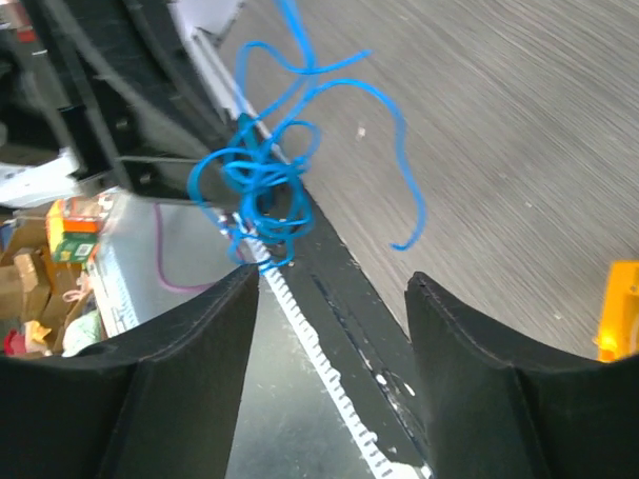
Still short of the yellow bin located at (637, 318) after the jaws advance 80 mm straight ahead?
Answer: Nope
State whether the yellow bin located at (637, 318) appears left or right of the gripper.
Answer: right
